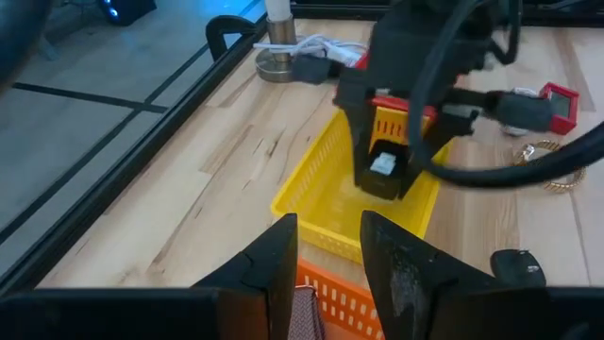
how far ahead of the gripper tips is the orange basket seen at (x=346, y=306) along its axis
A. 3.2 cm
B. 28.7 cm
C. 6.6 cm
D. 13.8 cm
C.
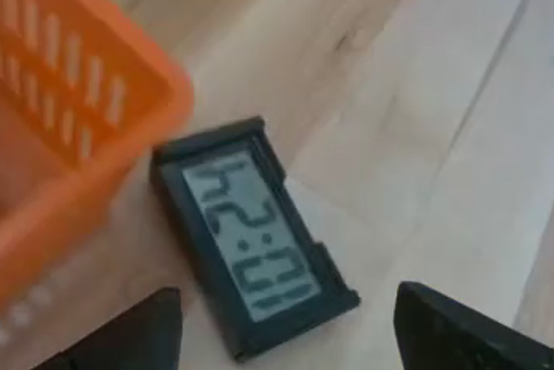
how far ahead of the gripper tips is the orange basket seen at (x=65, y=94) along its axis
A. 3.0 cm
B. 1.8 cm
A.
